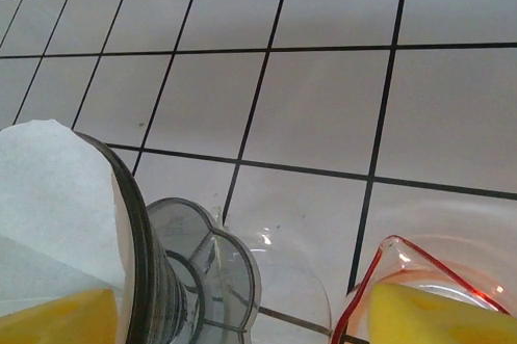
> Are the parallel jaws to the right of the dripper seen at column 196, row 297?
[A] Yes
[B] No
A
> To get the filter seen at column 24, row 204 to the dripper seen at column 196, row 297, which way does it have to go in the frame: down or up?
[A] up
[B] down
B
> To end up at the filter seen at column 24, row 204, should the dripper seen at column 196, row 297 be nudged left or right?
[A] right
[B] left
B
